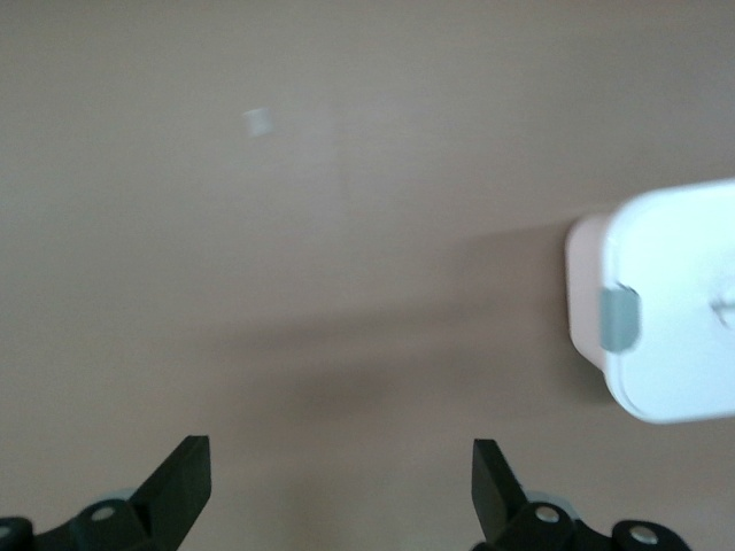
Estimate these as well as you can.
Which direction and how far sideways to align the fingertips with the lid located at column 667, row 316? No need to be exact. 12 inches to the right
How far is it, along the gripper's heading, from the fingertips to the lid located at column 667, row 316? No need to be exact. 11 inches
